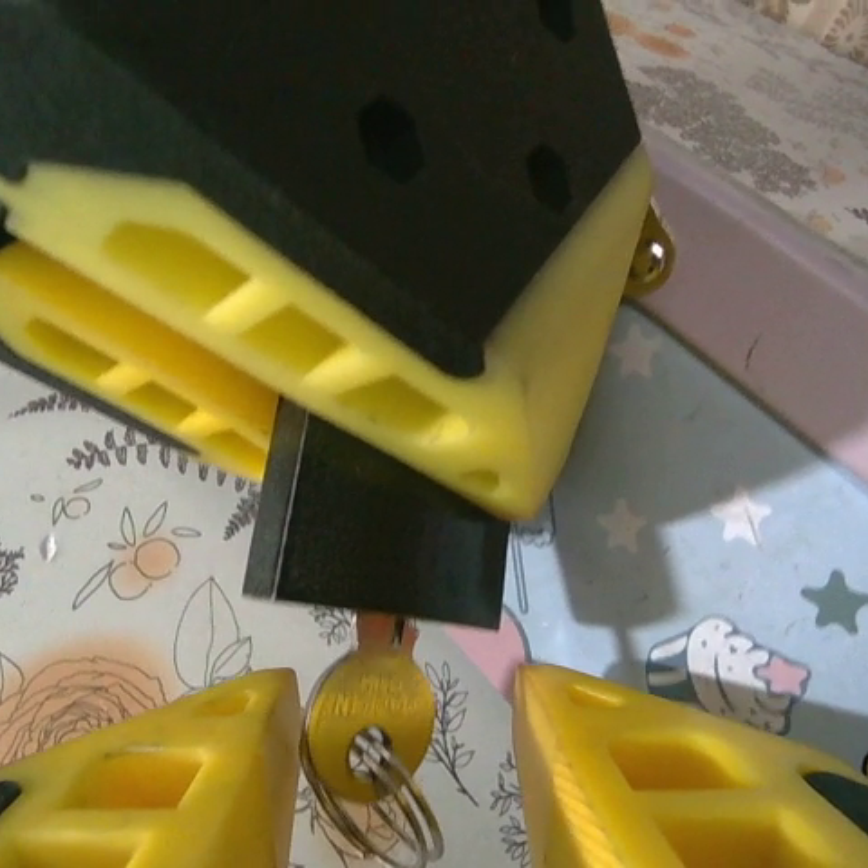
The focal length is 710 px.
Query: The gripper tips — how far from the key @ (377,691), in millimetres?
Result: 11 mm.
